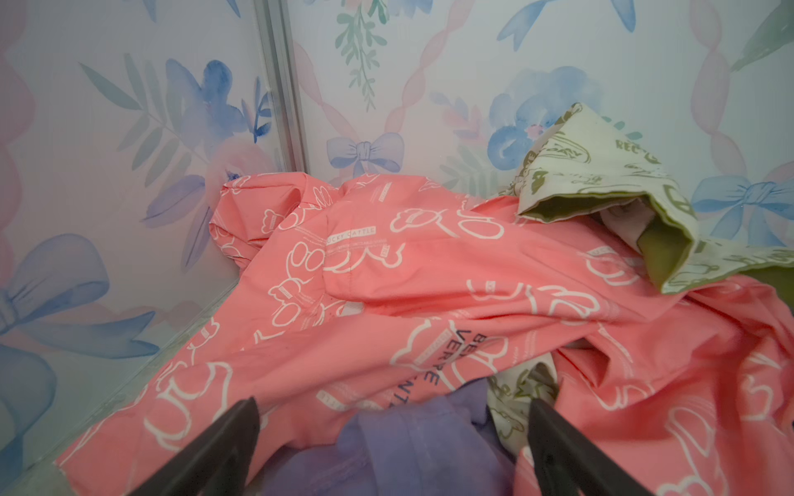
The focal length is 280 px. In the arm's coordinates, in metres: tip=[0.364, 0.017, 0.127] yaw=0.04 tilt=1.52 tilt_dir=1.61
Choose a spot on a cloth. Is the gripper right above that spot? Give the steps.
Cloth: at (412, 450)
Going straight down, the gripper lands at: (388, 463)
Gap right in the image ≈ 0.009 m
Gap up in the image ≈ 0.003 m
Image right, in the arm's axes = (cos(yaw), sin(yaw)) = (cos(0.04), sin(0.04)) = (0.999, 0.040)
Image up, in the arm's axes = (-sin(yaw), cos(yaw)) = (-0.040, 0.999)
Move = gap right × image right + gap up × image up = 0.009 × (0.999, 0.040) + 0.003 × (-0.040, 0.999) = (0.009, 0.003) m
Target = tip + move = (0.364, 0.017) + (0.009, 0.003) = (0.373, 0.020) m
Distance to move = √(0.009² + 0.003²) = 0.009 m
Lined up (within 0.02 m)? 0.009 < 0.02, so yes
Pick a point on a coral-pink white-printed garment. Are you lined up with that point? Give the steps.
Coral-pink white-printed garment: at (401, 290)
Going straight down, the gripper lands at: (388, 463)
Gap right in the image ≈ 0.008 m
Gap up in the image ≈ 0.075 m
Image right, in the arm's axes = (cos(yaw), sin(yaw)) = (cos(0.04), sin(0.04)) = (0.999, 0.040)
Image up, in the arm's axes = (-sin(yaw), cos(yaw)) = (-0.040, 0.999)
Move = gap right × image right + gap up × image up = 0.008 × (0.999, 0.040) + 0.075 × (-0.040, 0.999) = (0.005, 0.075) m
Target = tip + move = (0.364, 0.017) + (0.005, 0.075) = (0.369, 0.092) m
Distance to move = √(0.005² + 0.075²) = 0.075 m
Lined up (within 0.02 m)? 0.075 ≥ 0.02, so no
